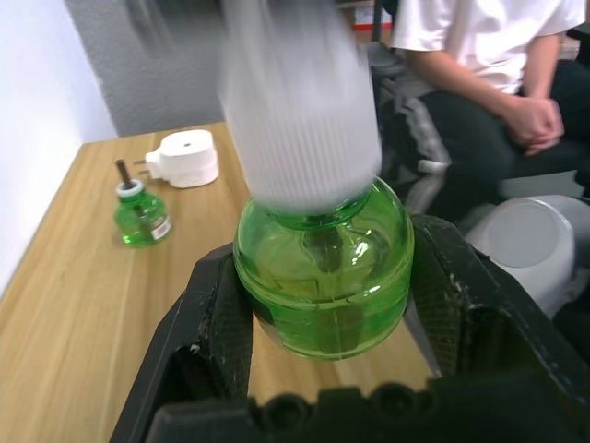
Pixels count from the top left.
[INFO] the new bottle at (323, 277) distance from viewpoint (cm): 7.5
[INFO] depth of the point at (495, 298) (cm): 6.4
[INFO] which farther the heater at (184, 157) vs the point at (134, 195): heater at (184, 157)
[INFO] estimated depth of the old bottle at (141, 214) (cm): 31.1
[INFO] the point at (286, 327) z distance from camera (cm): 8.3
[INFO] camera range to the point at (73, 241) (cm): 33.7
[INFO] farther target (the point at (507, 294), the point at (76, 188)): point at (76, 188)
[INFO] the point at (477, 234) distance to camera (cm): 32.2
